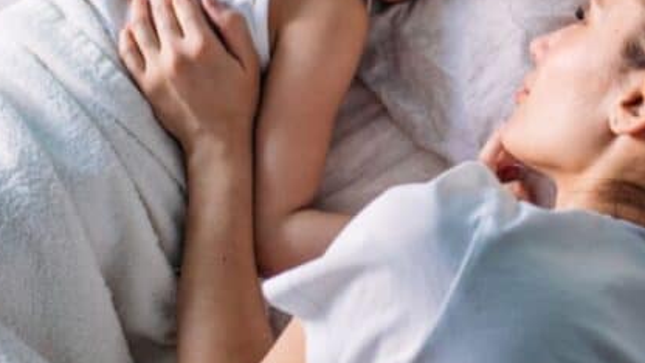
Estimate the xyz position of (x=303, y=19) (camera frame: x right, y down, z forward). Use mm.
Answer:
(-18, -156, 988)

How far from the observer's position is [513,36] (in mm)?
908

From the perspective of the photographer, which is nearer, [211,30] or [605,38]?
[605,38]

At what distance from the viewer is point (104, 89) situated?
37.0 inches

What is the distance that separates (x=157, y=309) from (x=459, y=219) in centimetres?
38

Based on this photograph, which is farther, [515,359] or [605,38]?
[605,38]

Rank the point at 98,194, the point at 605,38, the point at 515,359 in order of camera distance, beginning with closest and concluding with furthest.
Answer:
the point at 515,359, the point at 605,38, the point at 98,194

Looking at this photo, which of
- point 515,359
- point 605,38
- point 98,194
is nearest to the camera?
point 515,359

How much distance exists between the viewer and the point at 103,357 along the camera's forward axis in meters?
0.89

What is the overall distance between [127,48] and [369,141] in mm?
248

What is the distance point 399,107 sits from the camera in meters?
1.02

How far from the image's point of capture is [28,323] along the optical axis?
2.82 feet

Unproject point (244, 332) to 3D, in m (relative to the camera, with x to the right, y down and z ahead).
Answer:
(-0.06, 0.13, 0.89)

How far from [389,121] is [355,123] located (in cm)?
4

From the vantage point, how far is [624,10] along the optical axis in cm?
75

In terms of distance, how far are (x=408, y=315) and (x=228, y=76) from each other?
39 centimetres

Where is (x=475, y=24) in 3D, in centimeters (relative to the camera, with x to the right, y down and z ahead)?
(14, -15, 94)

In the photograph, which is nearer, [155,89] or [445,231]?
[445,231]

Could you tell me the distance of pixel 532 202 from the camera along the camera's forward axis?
2.97ft

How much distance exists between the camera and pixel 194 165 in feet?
3.12

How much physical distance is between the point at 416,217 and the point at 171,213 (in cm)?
35

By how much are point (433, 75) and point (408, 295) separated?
1.24 feet

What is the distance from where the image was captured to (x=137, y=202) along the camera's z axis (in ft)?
3.01
